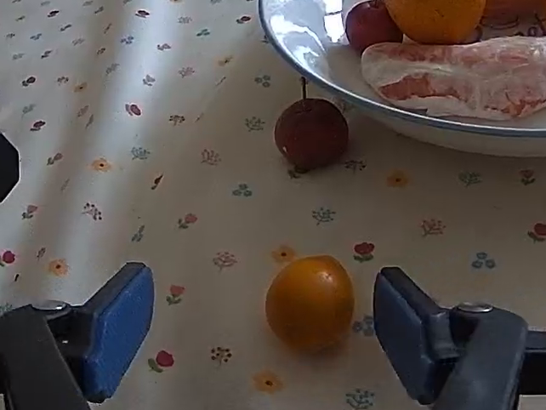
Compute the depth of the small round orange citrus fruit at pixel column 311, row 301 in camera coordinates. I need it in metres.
0.163
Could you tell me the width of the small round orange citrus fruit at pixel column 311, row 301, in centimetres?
2.4
